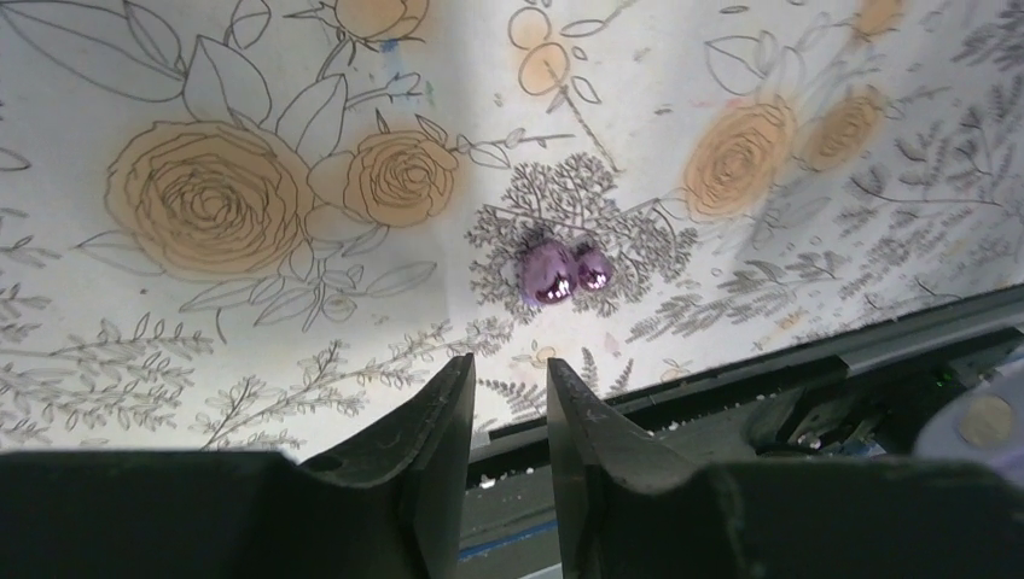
<question>What's the minimum gripper opening that fits around the purple bud seen at (545, 268) in cm? Just the number.</question>
<answer>1.7</answer>
<question>What's the z-distance of the purple bud seen at (545, 268) from the camera in cm? Just the number.</question>
<answer>15.5</answer>
